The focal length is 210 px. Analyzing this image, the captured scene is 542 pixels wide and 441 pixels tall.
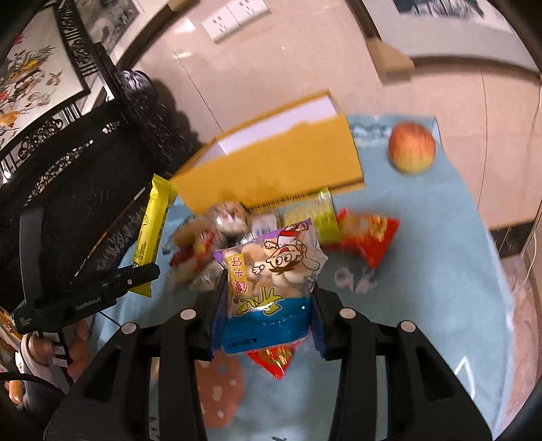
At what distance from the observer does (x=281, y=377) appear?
14.8cm

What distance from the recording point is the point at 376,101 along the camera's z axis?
39.5 centimetres

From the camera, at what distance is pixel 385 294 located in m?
0.16

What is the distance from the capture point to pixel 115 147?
18.48 inches

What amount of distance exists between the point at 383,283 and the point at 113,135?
72.0 cm

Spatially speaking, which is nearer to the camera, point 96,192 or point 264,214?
point 264,214

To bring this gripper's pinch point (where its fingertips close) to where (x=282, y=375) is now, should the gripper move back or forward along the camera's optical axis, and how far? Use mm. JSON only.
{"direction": "forward", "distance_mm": 19}

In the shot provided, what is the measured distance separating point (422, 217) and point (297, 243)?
7.31 inches

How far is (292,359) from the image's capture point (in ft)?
0.53

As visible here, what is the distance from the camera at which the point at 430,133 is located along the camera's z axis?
0.21 m

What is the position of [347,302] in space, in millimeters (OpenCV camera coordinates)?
(76, 77, 180)

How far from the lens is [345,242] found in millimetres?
211

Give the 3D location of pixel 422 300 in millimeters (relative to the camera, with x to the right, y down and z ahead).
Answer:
(136, 69, 137)

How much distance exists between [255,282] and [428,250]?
0.18 meters

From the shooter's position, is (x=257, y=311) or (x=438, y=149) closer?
(x=257, y=311)

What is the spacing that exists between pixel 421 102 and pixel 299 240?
1.708ft

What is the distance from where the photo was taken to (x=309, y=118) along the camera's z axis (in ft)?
1.42

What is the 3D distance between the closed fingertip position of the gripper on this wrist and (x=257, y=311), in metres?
0.03

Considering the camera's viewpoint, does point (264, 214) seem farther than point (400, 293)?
Yes

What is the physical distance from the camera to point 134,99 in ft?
1.54

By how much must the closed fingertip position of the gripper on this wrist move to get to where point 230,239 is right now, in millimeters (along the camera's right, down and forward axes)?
(-55, -12, 163)

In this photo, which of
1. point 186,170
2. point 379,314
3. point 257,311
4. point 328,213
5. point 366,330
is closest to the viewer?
point 366,330

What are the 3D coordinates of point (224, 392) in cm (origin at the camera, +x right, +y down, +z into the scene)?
(-4.4, 17.1, 15.4)

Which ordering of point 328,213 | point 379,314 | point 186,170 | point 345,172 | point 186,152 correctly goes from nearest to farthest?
point 379,314, point 328,213, point 345,172, point 186,170, point 186,152

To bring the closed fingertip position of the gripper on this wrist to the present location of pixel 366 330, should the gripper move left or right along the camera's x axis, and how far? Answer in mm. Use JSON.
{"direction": "right", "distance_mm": 34}

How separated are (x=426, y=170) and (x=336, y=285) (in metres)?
0.23

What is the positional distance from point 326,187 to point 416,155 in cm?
14.4
